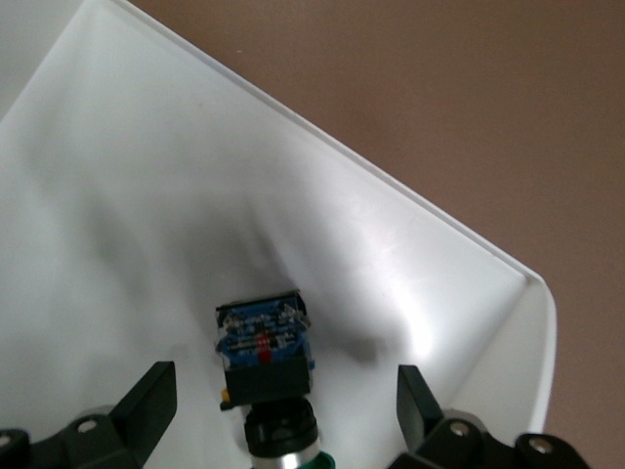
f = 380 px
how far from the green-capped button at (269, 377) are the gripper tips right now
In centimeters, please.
2.0 cm
